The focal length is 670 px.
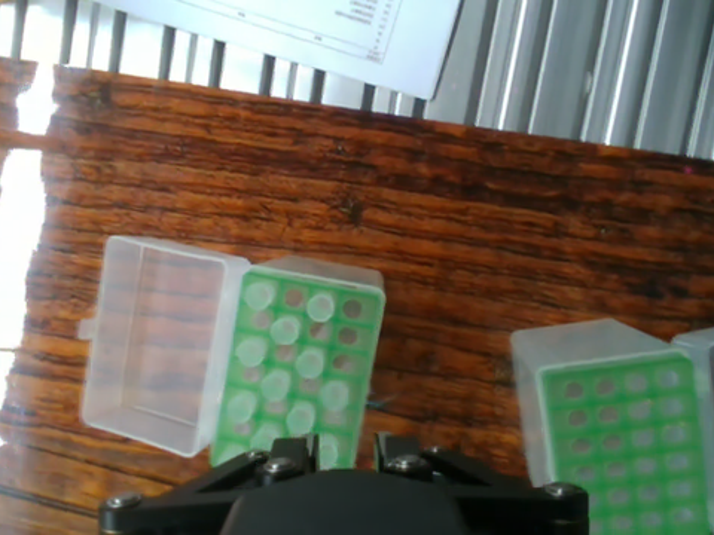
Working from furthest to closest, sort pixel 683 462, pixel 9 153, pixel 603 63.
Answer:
pixel 9 153
pixel 603 63
pixel 683 462

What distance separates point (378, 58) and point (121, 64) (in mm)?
201

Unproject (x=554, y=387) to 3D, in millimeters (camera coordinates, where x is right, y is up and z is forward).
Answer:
(116, -70, 396)

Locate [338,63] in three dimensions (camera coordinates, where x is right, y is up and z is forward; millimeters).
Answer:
(-14, 156, 513)

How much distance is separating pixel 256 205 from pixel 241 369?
16.9 cm

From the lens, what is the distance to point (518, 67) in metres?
0.507

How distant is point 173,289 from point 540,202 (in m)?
0.287

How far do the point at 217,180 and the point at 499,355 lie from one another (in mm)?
261

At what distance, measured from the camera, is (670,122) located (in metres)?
0.505

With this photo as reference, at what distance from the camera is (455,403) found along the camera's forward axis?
0.535 meters

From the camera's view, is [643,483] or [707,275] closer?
[643,483]

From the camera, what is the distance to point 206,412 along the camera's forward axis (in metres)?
0.417

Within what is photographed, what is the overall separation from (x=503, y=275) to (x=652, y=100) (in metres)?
0.171

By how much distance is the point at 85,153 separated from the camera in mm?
533

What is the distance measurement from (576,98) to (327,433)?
0.309 meters

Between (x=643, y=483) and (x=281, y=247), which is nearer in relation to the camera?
(x=643, y=483)

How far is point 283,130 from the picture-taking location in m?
0.521

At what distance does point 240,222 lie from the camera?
0.530 meters

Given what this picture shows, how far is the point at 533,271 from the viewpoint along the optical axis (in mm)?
520

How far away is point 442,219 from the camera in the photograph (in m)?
0.521

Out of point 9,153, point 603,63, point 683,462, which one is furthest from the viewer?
point 9,153

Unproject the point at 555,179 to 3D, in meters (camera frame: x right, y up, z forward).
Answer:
(0.151, 0.067, 0.512)
